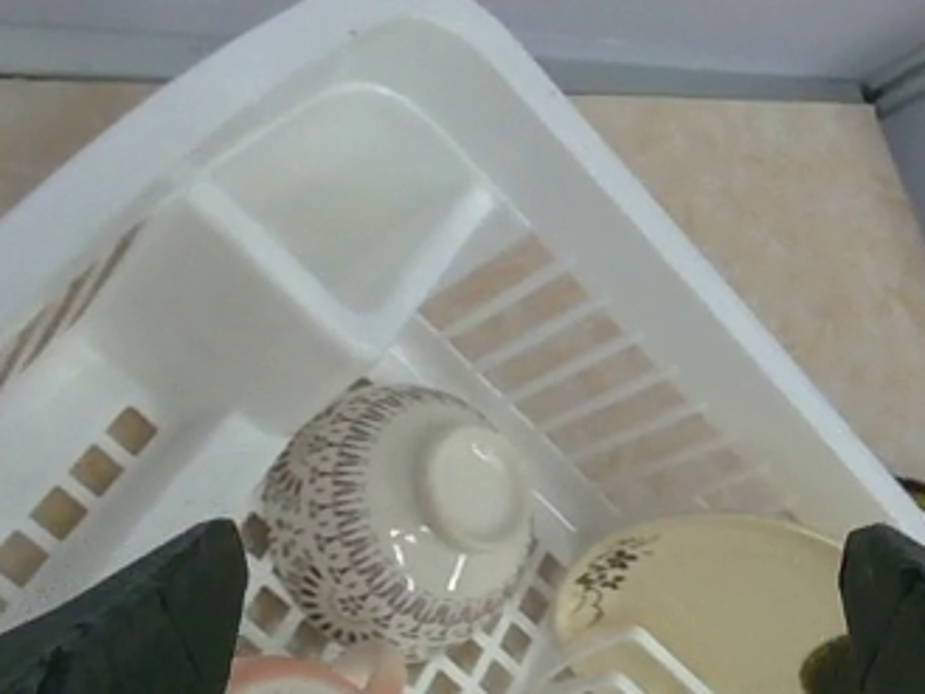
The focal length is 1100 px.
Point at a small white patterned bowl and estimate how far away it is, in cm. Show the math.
Position in the image: (395, 501)
Edge pixels: (326, 630), (473, 410)
Apparent size = √((473 - 326)² + (630 - 410)²) = 265 px
Physical size ≈ 9.9 cm
Depth = focal length · physical size / apparent size = 1100 · 9.9 / 265 = 41.1 cm
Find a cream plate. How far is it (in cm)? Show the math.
Position in the image: (732, 591)
Edge pixels: (559, 590), (810, 651)
Apparent size = √((810 - 559)² + (651 - 590)²) = 258 px
Physical size ≈ 10.7 cm
Depth = focal length · physical size / apparent size = 1100 · 10.7 / 258 = 45.6 cm
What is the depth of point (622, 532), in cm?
43.4
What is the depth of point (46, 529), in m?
0.36
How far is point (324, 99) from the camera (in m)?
0.37
